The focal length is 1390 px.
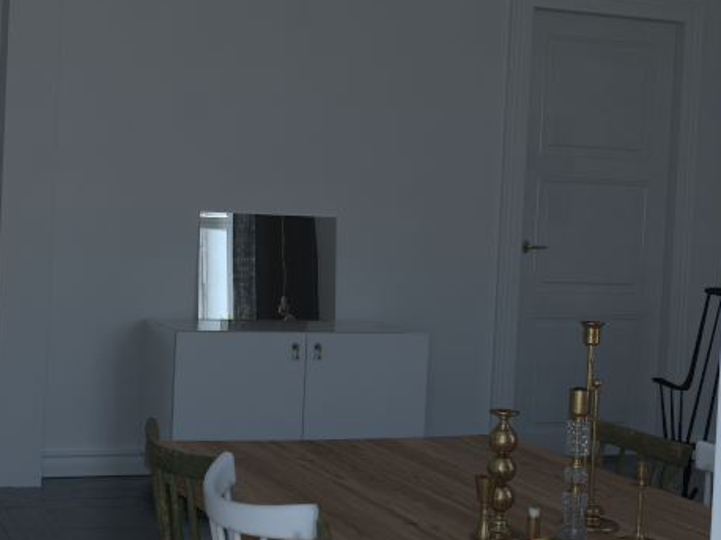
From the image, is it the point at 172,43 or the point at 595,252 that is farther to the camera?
the point at 595,252

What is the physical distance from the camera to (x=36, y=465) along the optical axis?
6064mm

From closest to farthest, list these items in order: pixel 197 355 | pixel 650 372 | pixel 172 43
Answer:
1. pixel 197 355
2. pixel 172 43
3. pixel 650 372

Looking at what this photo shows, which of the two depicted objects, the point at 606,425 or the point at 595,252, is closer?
the point at 606,425

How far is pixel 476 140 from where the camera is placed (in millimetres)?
7059

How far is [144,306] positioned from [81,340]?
0.33 metres

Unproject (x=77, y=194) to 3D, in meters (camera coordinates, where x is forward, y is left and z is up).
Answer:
(6.25, 1.29, 0.35)

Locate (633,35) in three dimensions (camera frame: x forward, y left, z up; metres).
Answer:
(7.45, -1.44, 1.25)

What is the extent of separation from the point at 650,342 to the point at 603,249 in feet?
1.94

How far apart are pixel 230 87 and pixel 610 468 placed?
2.79 m

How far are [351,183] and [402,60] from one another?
66 centimetres

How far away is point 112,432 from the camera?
640cm

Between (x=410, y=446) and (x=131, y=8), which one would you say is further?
(x=131, y=8)

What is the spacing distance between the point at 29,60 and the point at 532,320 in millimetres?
2962

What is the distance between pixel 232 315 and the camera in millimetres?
6542

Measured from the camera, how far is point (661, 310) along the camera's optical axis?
7632mm

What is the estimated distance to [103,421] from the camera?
6.37 metres

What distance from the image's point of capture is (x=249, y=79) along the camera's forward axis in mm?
6549

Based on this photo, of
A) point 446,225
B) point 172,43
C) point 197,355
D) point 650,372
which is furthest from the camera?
point 650,372

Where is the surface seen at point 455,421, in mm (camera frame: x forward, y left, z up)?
(7119, -479, -765)

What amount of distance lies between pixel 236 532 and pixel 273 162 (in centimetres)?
436

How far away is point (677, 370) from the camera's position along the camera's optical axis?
7.61 metres

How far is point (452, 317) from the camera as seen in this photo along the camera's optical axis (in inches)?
278
